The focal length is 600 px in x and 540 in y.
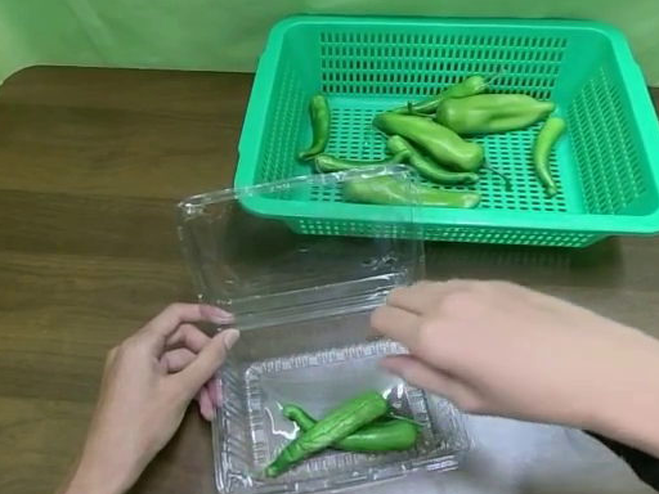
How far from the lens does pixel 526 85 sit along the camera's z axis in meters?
0.61

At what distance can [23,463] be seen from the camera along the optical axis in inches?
19.11

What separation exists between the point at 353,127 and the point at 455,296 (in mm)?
362

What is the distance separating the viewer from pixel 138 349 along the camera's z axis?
1.386ft

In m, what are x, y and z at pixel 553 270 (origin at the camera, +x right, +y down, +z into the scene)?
(0.200, 0.022, 0.542)

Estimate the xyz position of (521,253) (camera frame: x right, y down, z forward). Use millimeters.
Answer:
(174, 6, 549)

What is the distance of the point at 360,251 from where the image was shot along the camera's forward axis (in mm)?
480

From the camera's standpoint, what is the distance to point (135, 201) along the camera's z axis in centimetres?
60.0

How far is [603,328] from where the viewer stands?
28.5 cm

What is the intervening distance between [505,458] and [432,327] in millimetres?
222

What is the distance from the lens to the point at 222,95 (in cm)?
68.5

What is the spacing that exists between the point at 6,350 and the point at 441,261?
38.3 centimetres

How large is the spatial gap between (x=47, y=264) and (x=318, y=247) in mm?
274

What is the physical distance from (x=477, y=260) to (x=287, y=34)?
303mm

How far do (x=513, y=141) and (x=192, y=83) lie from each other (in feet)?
1.24

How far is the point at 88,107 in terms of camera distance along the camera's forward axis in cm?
66.9

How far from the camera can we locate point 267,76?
54.0 centimetres

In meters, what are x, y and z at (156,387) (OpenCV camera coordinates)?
(-0.114, 0.103, 0.416)
